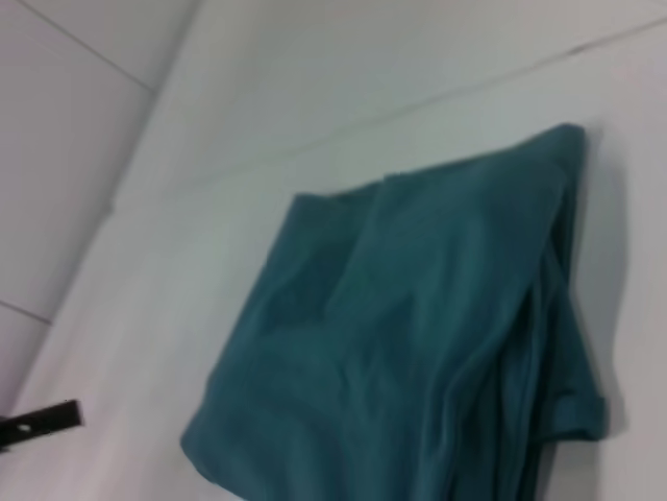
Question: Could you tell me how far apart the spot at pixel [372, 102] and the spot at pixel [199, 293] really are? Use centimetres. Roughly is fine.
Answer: 24 centimetres

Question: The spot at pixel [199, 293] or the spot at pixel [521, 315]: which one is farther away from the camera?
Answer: the spot at pixel [199, 293]

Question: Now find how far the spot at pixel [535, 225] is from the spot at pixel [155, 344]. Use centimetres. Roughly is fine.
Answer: 41 centimetres

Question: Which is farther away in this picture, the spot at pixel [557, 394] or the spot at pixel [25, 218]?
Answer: the spot at pixel [25, 218]

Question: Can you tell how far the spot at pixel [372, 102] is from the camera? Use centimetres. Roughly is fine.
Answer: 54 centimetres

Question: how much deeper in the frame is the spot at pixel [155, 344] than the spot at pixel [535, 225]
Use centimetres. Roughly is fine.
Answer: 28 centimetres

